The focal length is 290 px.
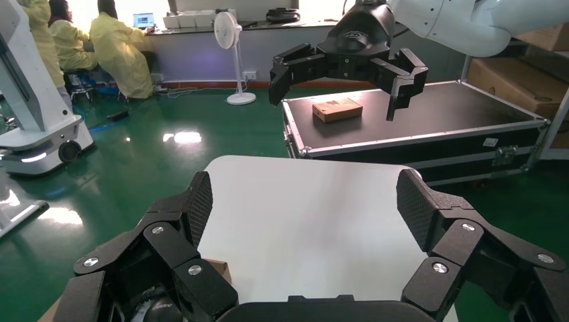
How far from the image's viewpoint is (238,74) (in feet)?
10.986

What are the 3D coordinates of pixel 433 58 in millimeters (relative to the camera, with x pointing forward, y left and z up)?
(3129, -1603, 1144)

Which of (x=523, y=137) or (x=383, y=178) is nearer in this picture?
(x=383, y=178)

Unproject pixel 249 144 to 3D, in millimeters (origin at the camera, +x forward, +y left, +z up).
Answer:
(2613, 321, 179)

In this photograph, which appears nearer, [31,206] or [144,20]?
[31,206]

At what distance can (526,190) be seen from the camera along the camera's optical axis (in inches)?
74.35

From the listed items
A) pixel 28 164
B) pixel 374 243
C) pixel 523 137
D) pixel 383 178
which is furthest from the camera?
pixel 28 164

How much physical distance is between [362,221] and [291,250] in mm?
172

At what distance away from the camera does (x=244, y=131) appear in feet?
9.255

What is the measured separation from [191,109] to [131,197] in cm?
156.8

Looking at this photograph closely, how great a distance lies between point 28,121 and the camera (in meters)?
2.270

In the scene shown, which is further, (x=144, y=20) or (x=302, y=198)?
(x=144, y=20)

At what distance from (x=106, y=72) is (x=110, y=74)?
13.65 inches

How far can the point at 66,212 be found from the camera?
190.2 cm

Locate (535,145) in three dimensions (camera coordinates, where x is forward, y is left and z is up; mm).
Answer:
(1590, -1374, 107)

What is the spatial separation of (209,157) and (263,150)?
18.11 inches

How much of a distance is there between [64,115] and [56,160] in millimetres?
403

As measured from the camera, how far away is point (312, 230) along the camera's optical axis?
0.616 metres

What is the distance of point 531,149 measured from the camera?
160.6 cm

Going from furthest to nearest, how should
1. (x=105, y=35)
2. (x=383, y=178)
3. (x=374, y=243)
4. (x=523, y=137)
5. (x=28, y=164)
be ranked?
(x=105, y=35) → (x=28, y=164) → (x=523, y=137) → (x=383, y=178) → (x=374, y=243)

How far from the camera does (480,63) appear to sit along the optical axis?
2.401 metres

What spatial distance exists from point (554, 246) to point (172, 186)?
2.318 meters

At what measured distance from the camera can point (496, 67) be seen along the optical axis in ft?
7.504
